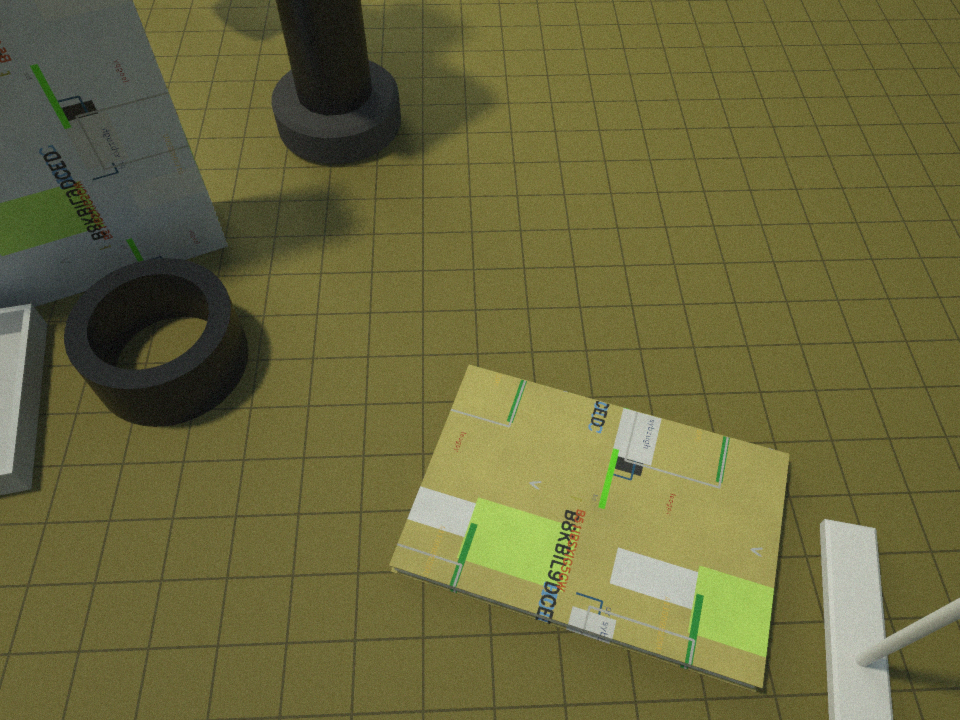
[request] depth of the book at (603, 524)
Use cm.
[reply] 45.9
[request] What's the distance to the surface at (207, 221) from the camera position in cm?
[reply] 56.4
[request] Is the surface at (591, 32) or the surface at (750, 580) the nearer one?
[reply] surface at (750, 580)
[request] Checking: how far is the surface at (484, 213) from my camera right now in cm?
[reply] 61.3
[request] Which of these two is further from the camera: the surface at (952, 618), the surface at (122, 202)?
[reply] surface at (122, 202)
[request] please estimate depth for the surface at (170, 64)
Use cm.
[reply] 71.3
